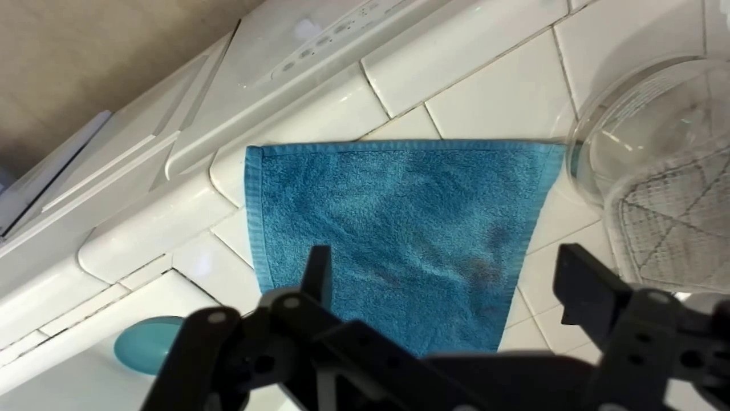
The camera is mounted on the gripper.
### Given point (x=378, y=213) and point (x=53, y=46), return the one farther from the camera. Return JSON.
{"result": "point (x=53, y=46)"}

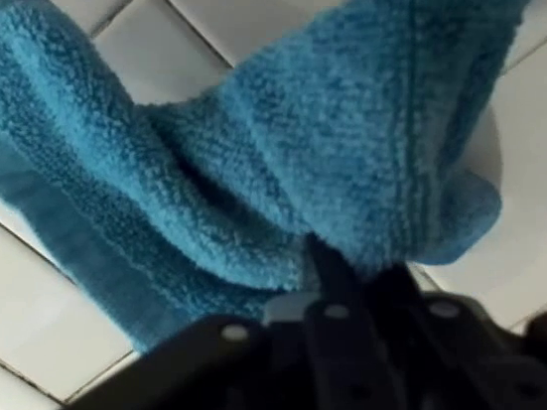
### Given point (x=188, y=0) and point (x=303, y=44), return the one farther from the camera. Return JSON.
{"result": "point (x=188, y=0)"}

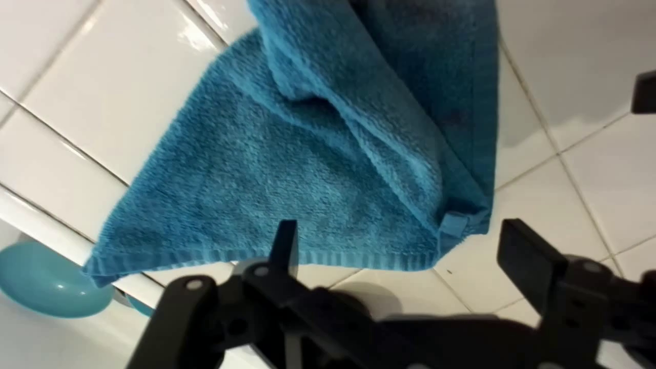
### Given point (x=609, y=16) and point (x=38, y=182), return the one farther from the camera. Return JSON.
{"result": "point (x=38, y=182)"}

